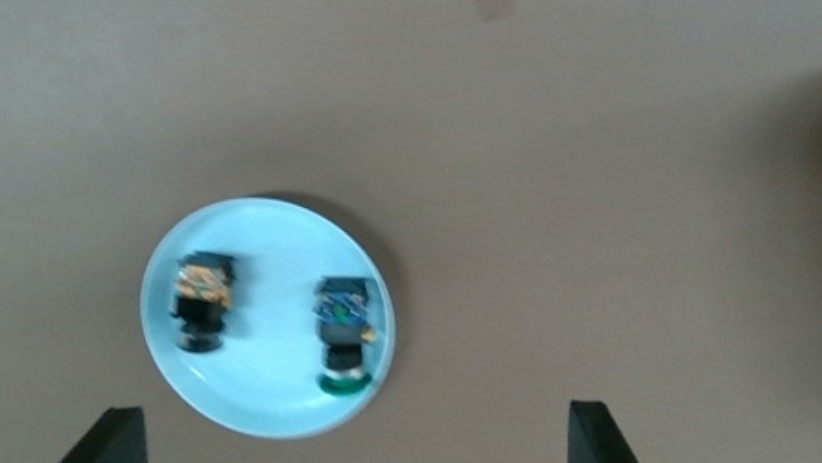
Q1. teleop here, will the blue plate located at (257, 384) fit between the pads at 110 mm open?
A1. Nope.

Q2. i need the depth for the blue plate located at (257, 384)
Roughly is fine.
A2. About 54 cm.

